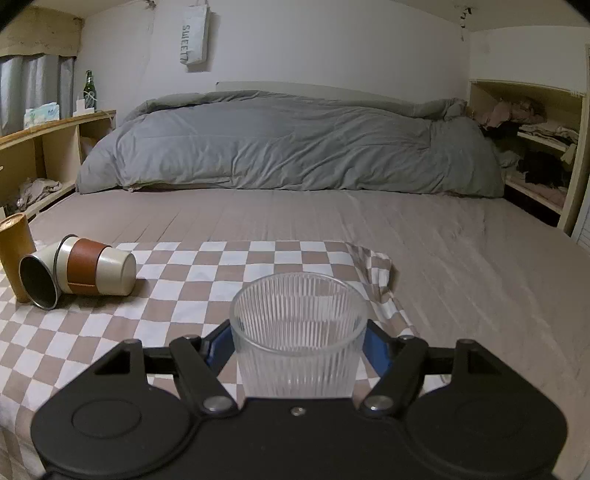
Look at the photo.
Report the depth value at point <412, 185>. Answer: 1007 mm
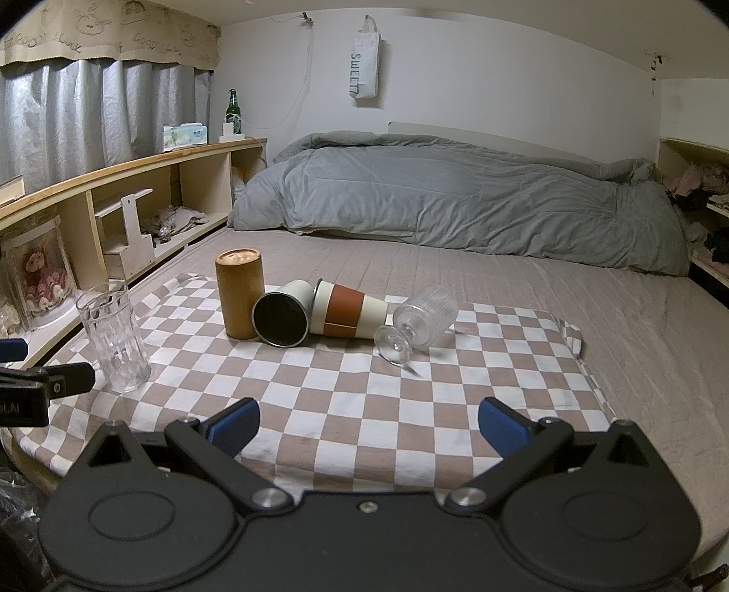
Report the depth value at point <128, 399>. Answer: 354 mm
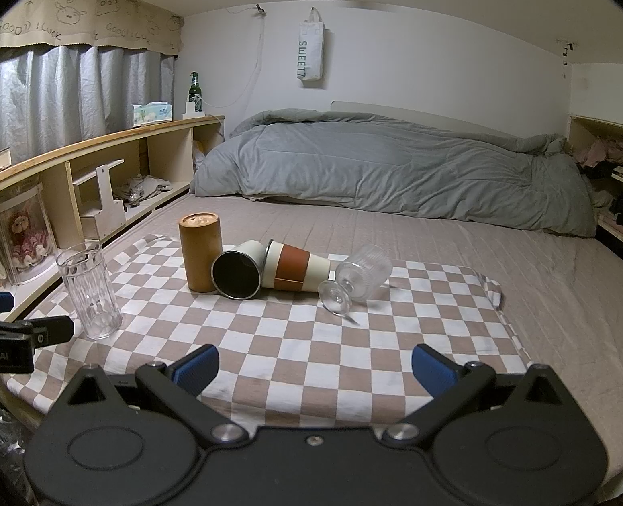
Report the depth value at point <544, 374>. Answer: 65 mm
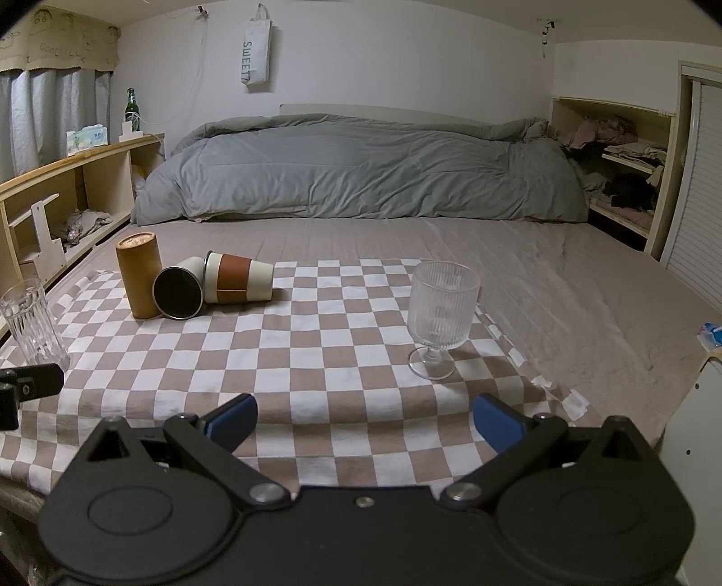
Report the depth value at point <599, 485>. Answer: 50 mm
